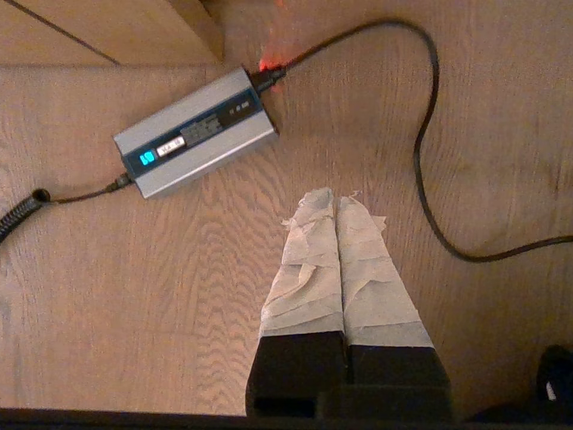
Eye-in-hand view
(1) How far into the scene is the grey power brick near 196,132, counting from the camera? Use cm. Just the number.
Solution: 56.7
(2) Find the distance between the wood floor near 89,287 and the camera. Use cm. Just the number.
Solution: 66.2
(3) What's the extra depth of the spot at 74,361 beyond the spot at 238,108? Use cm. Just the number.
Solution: 12.0
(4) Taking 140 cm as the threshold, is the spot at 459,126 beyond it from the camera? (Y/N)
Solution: N
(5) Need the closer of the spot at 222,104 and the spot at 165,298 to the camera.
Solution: spot at 222,104
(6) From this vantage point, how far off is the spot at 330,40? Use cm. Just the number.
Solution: 57.9
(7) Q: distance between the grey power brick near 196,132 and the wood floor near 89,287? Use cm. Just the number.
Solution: 33.1
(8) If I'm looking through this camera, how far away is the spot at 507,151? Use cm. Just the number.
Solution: 58.4
